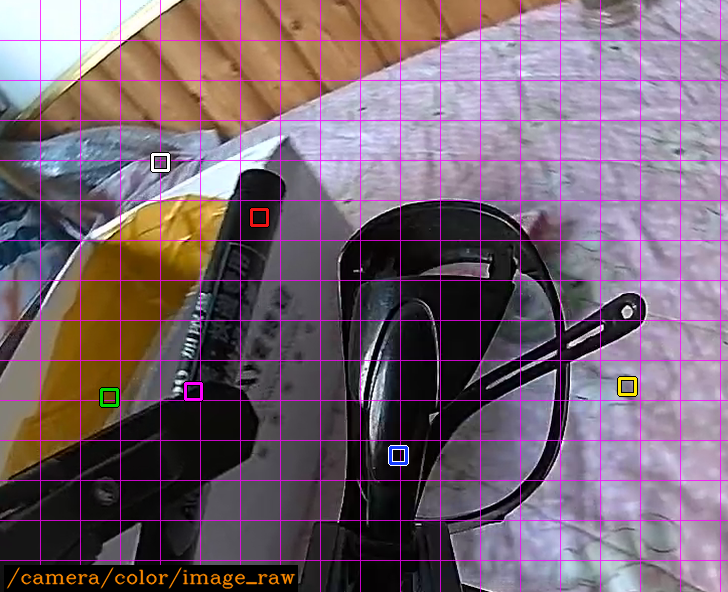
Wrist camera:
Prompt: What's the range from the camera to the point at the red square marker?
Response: About 15.4 cm

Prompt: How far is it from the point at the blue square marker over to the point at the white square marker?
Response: About 86.2 cm

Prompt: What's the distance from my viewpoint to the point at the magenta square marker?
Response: About 12.4 cm

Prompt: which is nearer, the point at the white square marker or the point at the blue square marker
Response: The point at the blue square marker

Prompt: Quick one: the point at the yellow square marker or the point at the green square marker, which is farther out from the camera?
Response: The point at the green square marker

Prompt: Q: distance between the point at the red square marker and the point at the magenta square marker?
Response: About 5.0 cm

